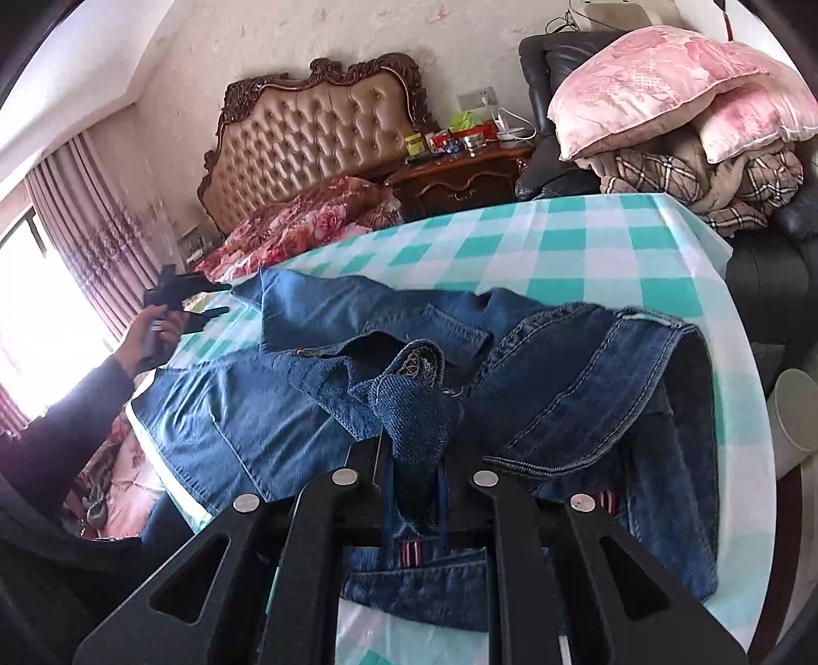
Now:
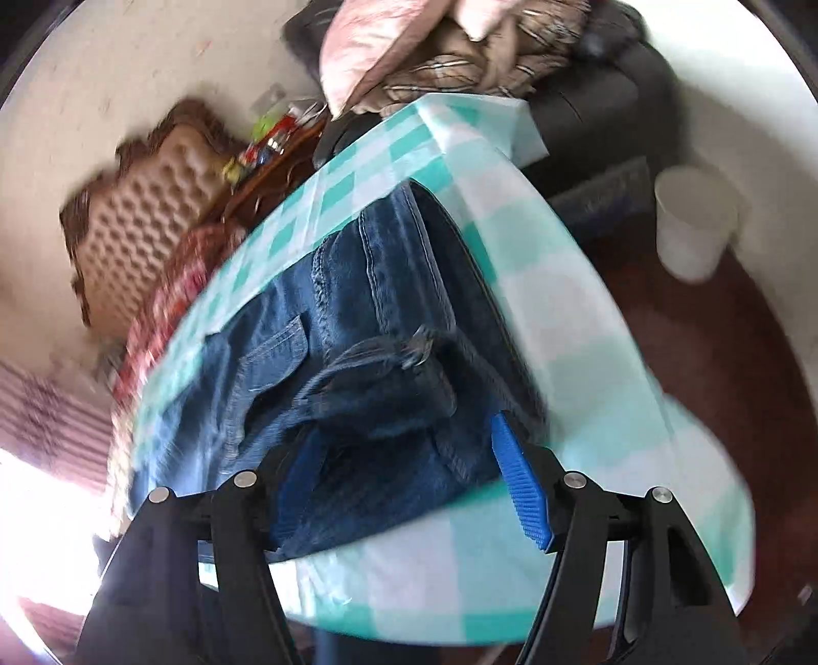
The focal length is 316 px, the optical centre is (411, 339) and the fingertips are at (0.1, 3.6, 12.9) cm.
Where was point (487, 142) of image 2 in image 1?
[726, 288]
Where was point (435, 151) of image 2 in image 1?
[683, 268]
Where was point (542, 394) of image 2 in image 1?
[717, 562]
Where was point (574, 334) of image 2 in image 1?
[750, 520]
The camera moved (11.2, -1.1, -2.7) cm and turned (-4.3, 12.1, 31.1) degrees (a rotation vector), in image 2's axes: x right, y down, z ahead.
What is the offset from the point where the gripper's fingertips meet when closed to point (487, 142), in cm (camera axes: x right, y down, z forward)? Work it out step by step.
Match in image 1: (726, 288)
Lens distortion: too large to triangulate
Depth ≈ 23.9 cm
Right of the camera ≈ 6.9 cm
Down from the camera ≈ -17.8 cm
From the fingertips = (right, down, depth) - fingertips = (6.9, -17.8, 23.9) - (0.1, 3.6, 12.9) = (6.8, -21.4, 11.0) cm
Would closing now pinch that exact spot? no
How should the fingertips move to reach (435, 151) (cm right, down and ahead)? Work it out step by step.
Match in image 1: (683, 268)
Lens distortion: too large to triangulate
Depth ≈ 27.2 cm
Right of the camera ≈ 2.5 cm
Down from the camera ≈ -18.7 cm
From the fingertips = (right, down, depth) - fingertips = (2.5, -18.7, 27.2) - (0.1, 3.6, 12.9) = (2.4, -22.3, 14.3) cm
Would closing now pinch that exact spot? no
